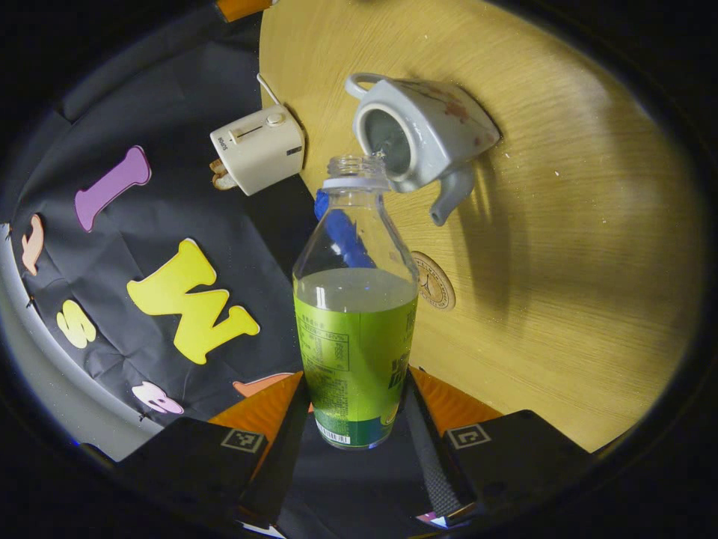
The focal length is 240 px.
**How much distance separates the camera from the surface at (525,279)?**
Roughly 15.8 cm.

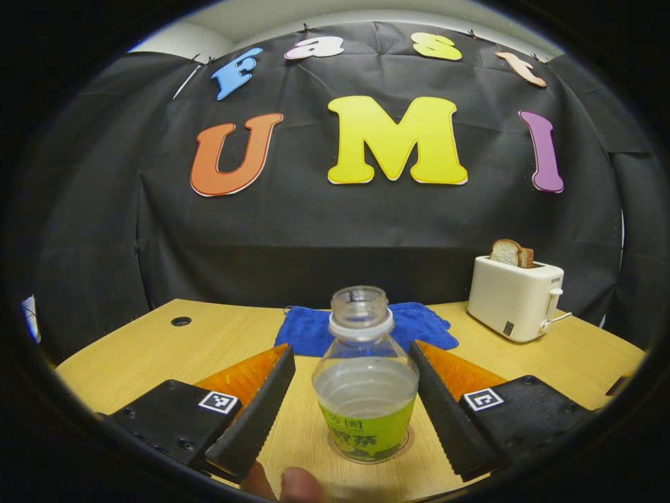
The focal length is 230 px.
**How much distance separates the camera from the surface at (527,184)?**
Roughly 43.3 cm.

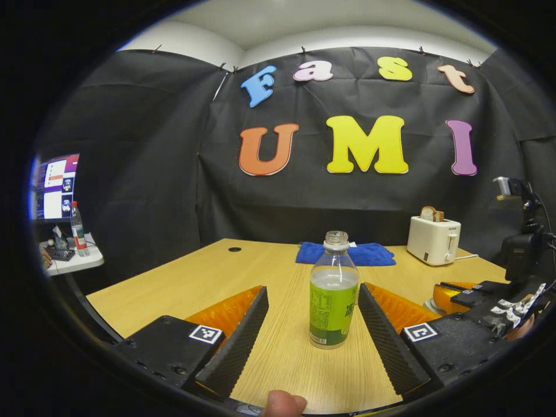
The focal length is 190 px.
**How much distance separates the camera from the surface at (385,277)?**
Roughly 38.9 cm.

